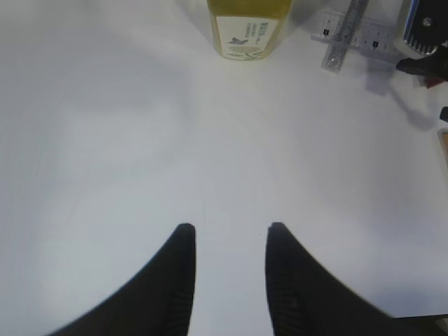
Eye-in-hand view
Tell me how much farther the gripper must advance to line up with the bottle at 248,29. 175 millimeters
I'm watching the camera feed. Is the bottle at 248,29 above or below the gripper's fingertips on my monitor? above
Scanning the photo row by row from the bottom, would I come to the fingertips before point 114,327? no
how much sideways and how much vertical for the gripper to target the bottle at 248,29 right by 15 millimeters; up by 69 millimeters
